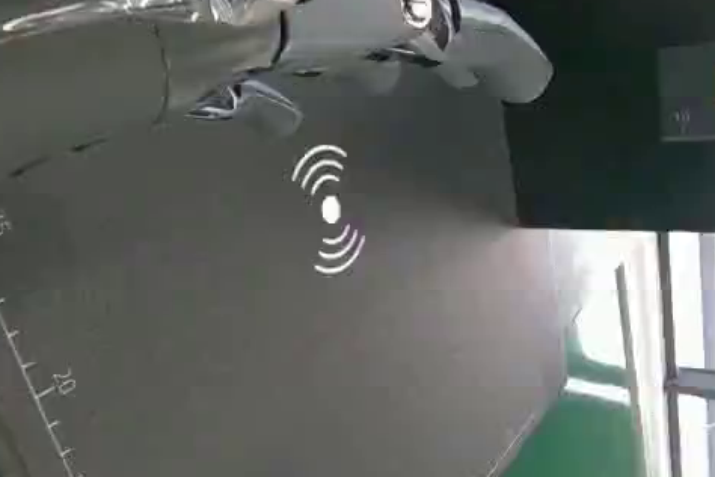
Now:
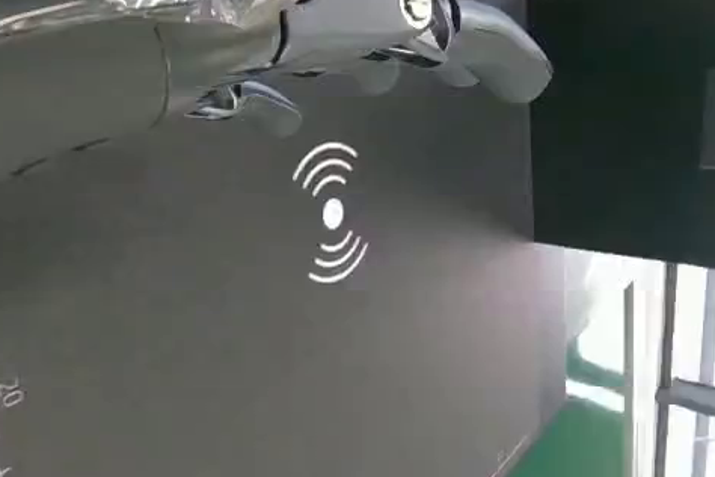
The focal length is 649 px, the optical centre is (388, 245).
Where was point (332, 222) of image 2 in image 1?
[331, 217]
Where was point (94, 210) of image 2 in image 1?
[122, 215]
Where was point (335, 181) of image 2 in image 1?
[330, 180]
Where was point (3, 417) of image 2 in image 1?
[60, 404]
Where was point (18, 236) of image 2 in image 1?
[60, 240]
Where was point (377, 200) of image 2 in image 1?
[371, 196]
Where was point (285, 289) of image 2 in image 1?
[290, 281]
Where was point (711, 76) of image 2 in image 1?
[662, 55]
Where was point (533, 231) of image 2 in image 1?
[517, 216]
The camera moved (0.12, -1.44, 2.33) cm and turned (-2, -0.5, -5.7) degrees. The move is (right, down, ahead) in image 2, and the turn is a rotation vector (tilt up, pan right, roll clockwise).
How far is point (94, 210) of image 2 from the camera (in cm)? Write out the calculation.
Same point in image 1: (122, 215)
Lens distortion: small
Corrected for the turn = (122, 215) rotated by (2, 0.5, 5.7) degrees = (133, 166)
Parallax in y = 166 - 210 = -44 px
Pixels from centre = 166 - 245 = -79 px
Depth = (focal length * move down - pixels from centre * move ahead) / parallax = (649 * (-1.44) - (-79) * 2.33) / (-44) = (-934.56 - (-184.07)) / (-44) = -750.49 / (-44) = 17.1 cm
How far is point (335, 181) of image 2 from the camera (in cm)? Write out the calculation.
Same point in image 1: (330, 180)
Lens distortion: small
Corrected for the turn = (330, 180) rotated by (2, 0.5, 5.7) degrees = (343, 152)
Parallax in y = 152 - 181 = -29 px
Pixels from centre = 152 - 245 = -93 px
Depth = (focal length * move down - pixels from centre * move ahead) / parallax = (649 * (-1.44) - (-93) * 2.33) / (-29) = (-934.56 - (-216.69)) / (-29) = -717.87 / (-29) = 24.8 cm
